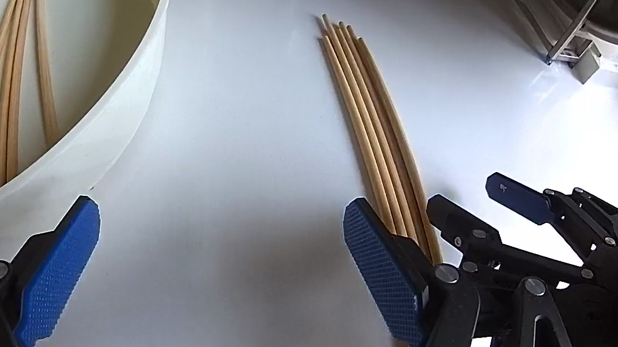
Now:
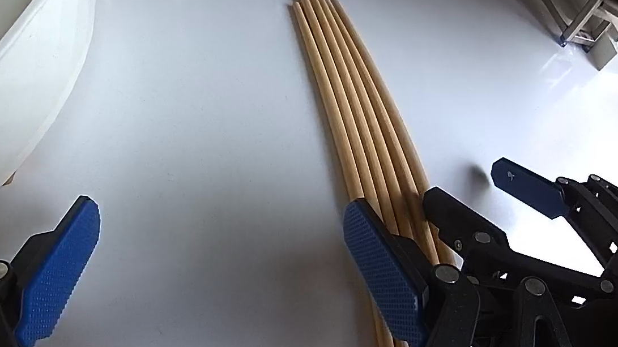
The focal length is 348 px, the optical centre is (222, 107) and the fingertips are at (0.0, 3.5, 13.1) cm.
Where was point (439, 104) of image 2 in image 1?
[437, 123]
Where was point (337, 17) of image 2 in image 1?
[355, 50]
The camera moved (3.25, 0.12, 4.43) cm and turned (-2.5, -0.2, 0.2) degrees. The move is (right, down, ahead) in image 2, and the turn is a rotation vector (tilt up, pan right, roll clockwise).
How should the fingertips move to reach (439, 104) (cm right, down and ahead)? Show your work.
In image 1: (437, 123)
Lens distortion: too large to triangulate
Depth by eye ≈ 18.8 cm
Right of the camera ≈ 13.7 cm
Down from the camera ≈ -0.2 cm
Offset = (right, down, depth) - fingertips = (13.7, -0.2, 18.8) - (0.0, 3.5, 13.1) = (13.7, -3.7, 5.7) cm
If I closed now, would that point be between the fingertips? no
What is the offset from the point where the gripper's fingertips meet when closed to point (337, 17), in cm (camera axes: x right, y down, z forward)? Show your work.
In image 1: (355, 50)
Lens distortion: too large to triangulate
Depth by eye ≈ 21.5 cm
Right of the camera ≈ 7.6 cm
Down from the camera ≈ -5.9 cm
Offset = (right, down, depth) - fingertips = (7.6, -5.9, 21.5) - (0.0, 3.5, 13.1) = (7.6, -9.4, 8.4) cm
If I closed now, would that point be between the fingertips? no
